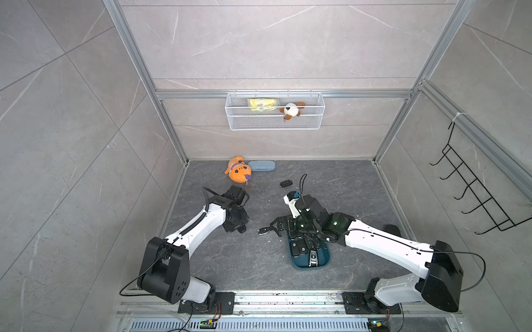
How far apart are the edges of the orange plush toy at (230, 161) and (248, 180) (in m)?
0.152
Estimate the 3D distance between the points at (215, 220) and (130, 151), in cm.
51.9
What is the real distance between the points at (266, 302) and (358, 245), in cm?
45.1
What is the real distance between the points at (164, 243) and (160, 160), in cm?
68.9
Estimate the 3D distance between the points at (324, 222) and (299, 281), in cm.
35.4
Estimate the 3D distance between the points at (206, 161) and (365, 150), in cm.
96.6
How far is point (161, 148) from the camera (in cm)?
105.3
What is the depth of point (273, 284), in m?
0.798
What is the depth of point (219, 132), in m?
1.130
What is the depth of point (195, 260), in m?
0.864
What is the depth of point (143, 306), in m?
0.756
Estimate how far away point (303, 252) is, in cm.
86.2
